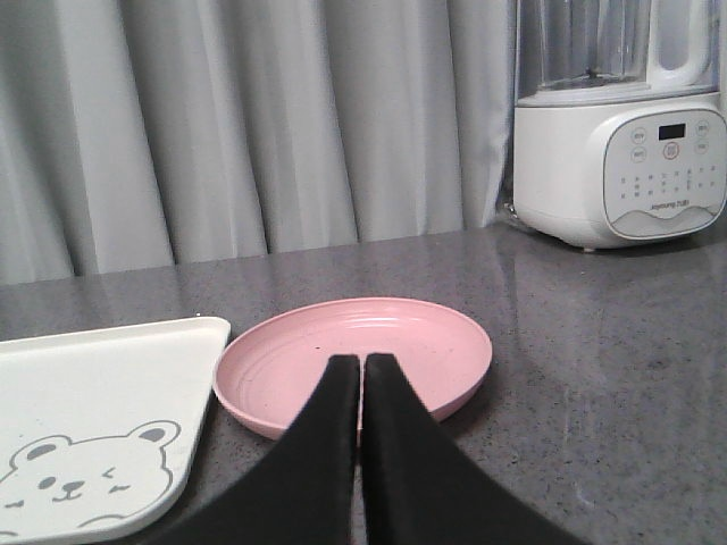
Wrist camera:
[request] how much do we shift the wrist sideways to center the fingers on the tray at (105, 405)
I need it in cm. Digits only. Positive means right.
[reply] -18.6
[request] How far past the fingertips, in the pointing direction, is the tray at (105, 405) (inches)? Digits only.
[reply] 9.8
